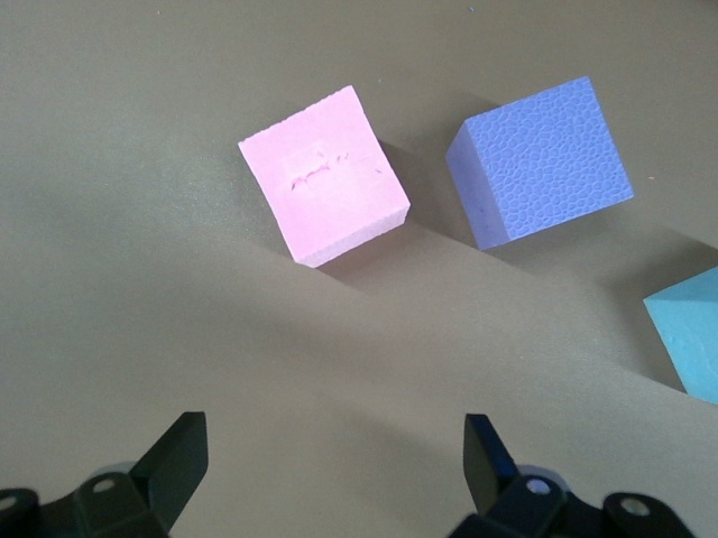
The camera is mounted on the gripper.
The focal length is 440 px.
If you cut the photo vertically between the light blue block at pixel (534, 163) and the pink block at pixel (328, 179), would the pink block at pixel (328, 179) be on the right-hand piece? no
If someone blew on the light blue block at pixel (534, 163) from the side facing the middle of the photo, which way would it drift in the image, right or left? right
